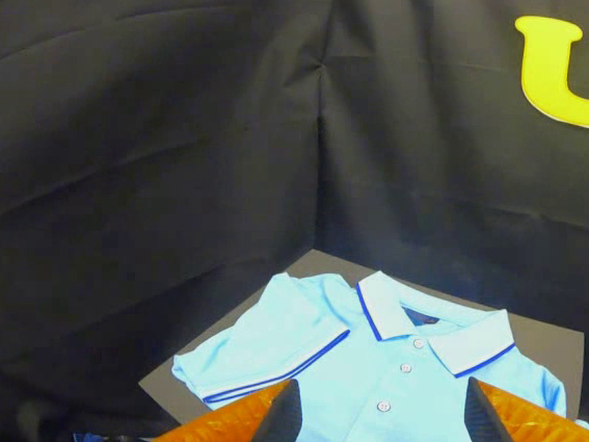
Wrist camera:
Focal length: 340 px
depth at the point at <402, 439> ... 7.3 in
the point at <347, 146> range from camera ... 35.5 in
distance the point at <402, 439> to the point at <430, 44> ... 34.8 in
the point at <473, 123> depth estimate ... 28.0 in
depth at the point at <499, 88> ... 25.3 in
farther from viewpoint the point at <346, 181> vs the point at <438, 97> ... The point at <346, 181>
